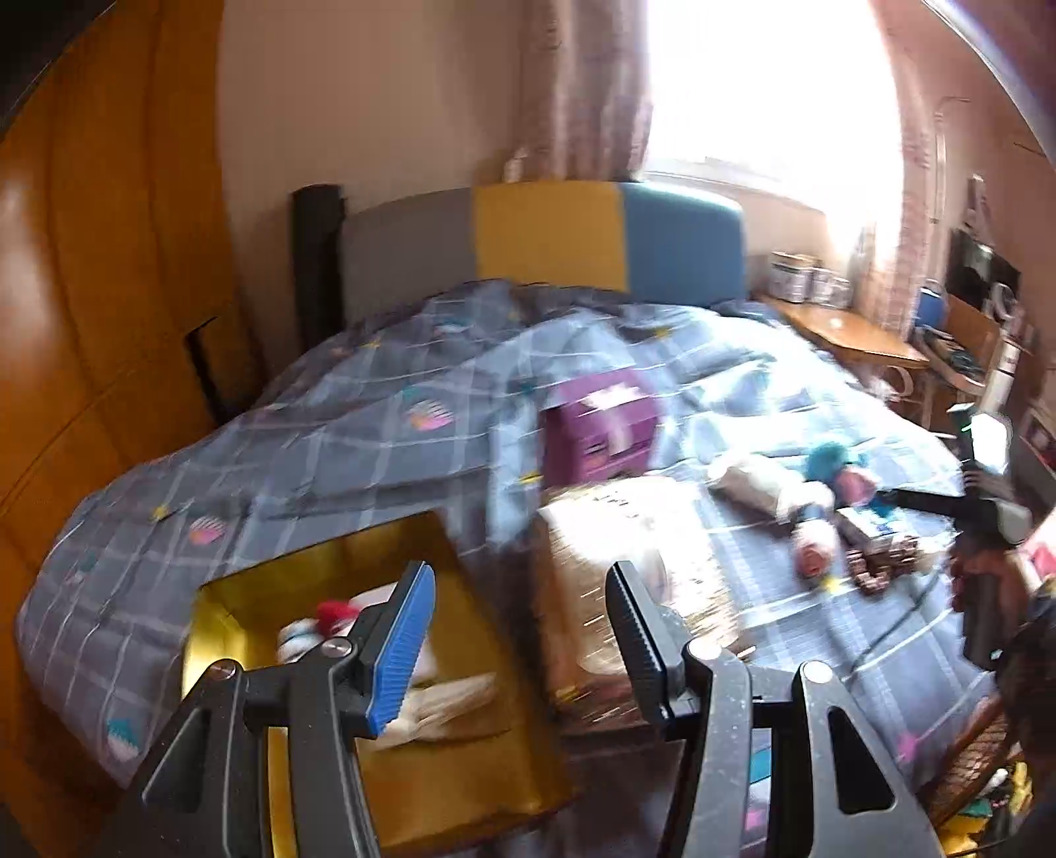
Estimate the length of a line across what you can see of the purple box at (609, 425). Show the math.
Real size ≈ 10.9 cm
Edges: (543, 434), (658, 419)
Size in the image = √((658 - 543)² + (434 - 419)²) = 116 px
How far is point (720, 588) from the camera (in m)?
0.22
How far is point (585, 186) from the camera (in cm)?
87.4
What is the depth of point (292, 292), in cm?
117.8
